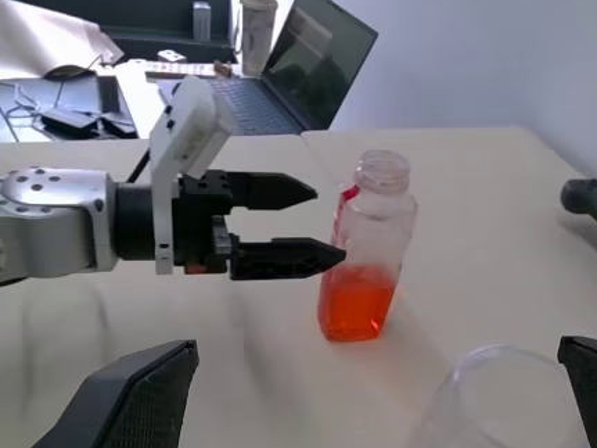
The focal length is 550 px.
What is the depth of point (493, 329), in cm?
50.6
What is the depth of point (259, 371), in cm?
42.7
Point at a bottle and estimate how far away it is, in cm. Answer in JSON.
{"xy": [374, 225], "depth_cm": 39.3}
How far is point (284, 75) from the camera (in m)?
1.187
